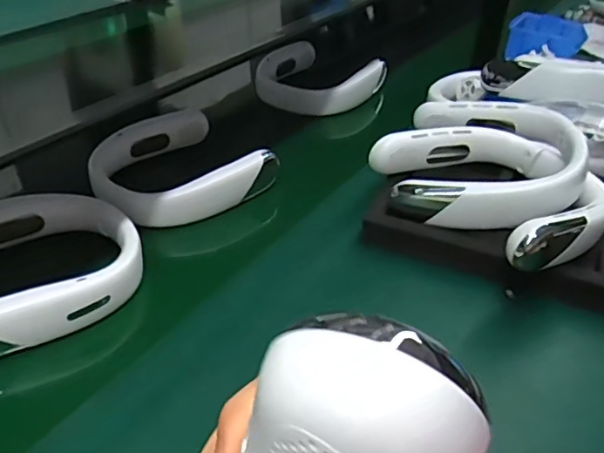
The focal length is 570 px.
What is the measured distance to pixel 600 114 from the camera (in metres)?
0.74

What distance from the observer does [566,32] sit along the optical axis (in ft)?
3.64

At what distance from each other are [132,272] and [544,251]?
0.40 meters

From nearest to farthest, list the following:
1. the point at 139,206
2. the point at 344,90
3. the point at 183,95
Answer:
the point at 139,206
the point at 344,90
the point at 183,95

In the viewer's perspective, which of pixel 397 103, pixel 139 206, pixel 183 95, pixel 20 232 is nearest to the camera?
pixel 20 232

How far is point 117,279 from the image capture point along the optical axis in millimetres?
530

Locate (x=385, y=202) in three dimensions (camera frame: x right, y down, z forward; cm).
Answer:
(9.1, -2.6, 62.4)

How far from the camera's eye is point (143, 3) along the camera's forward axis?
1432mm

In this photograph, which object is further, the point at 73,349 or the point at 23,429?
the point at 73,349

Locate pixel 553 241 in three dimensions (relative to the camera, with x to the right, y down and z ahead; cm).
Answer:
(23.7, 1.4, 54.5)

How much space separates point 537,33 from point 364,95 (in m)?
0.43

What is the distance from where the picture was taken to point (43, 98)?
5.583 ft

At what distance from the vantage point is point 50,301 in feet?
1.61

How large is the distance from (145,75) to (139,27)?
0.12 m

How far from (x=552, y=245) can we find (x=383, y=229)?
16.5 cm

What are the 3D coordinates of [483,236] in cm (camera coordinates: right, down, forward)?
(19.0, 1.0, 60.2)

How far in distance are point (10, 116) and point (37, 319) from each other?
1.37 meters

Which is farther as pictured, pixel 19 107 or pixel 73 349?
pixel 19 107

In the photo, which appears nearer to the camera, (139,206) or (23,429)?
(23,429)

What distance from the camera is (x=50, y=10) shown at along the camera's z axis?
135.0cm

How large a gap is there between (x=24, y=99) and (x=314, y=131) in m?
1.12

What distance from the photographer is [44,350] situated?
1.715 ft

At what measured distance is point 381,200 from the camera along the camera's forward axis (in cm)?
62.6
